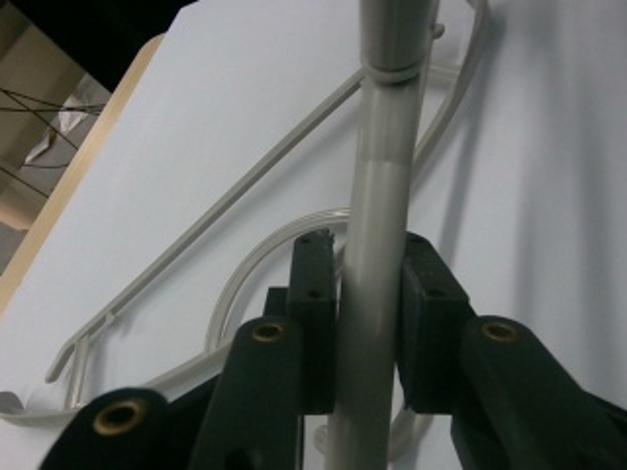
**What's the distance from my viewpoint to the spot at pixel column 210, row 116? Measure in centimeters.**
39 cm

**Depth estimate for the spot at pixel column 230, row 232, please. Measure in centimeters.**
29 cm

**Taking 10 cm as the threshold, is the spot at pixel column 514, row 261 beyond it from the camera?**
Yes

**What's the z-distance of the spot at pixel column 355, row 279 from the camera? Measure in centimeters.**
9 cm

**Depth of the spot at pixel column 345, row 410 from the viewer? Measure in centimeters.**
8 cm

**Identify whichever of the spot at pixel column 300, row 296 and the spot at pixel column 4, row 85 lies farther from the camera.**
The spot at pixel column 4, row 85

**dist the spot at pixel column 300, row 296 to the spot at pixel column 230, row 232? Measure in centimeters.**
22 cm

